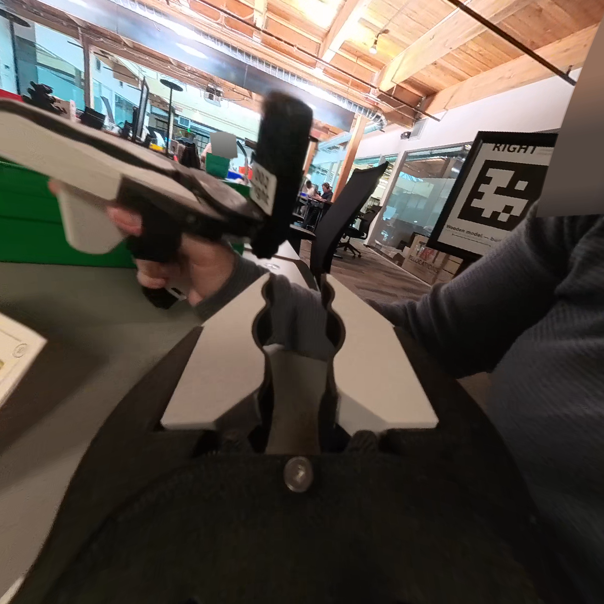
- sensor-to-point <232, 32> distance (m): 4.3
- extra depth of point <434, 199> over point <158, 420> (m): 4.8
- point <322, 206> depth estimate (m): 4.7
- range to point <500, 125> (m): 3.7
- real distance point <158, 420> to point <232, 32> (m): 6.3
